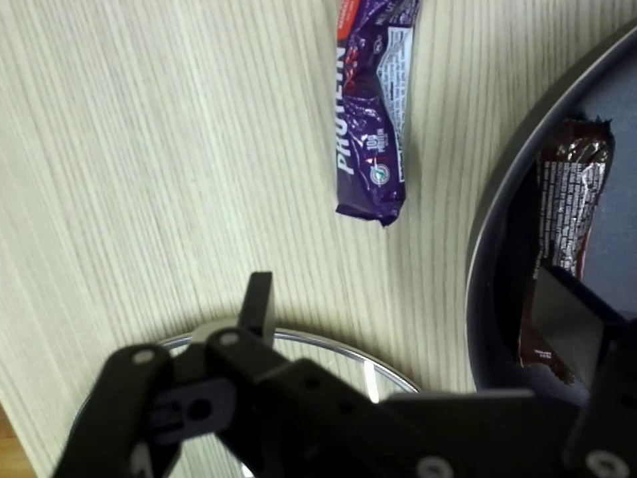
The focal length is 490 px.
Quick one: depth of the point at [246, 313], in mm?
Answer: That's 131 mm.
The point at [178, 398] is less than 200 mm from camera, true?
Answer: Yes.
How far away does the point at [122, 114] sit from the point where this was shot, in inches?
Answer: Close to 10.0 in.
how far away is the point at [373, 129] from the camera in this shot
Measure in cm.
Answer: Close to 21.4 cm.
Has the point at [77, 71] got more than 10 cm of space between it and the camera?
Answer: Yes.
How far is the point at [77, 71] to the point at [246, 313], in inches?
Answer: I get 7.5 in.
